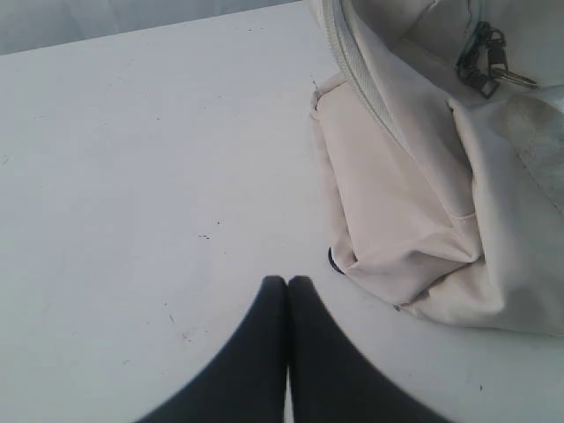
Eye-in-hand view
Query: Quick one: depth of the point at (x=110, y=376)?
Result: 25.2cm.
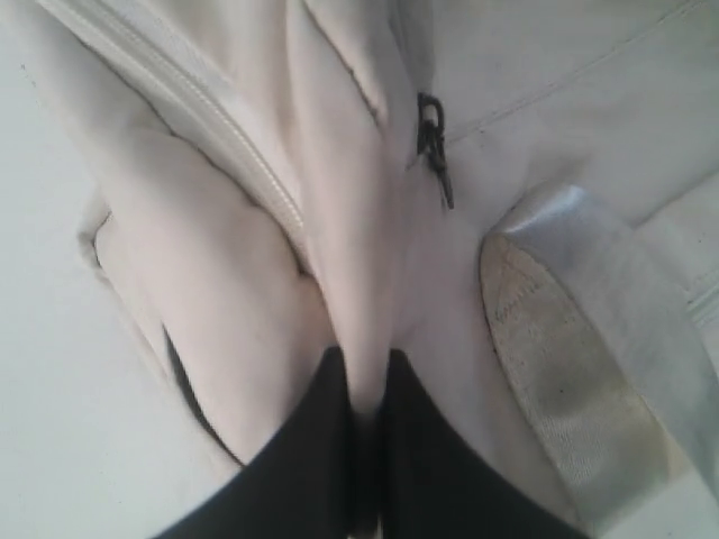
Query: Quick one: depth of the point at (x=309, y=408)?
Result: 9.2cm.
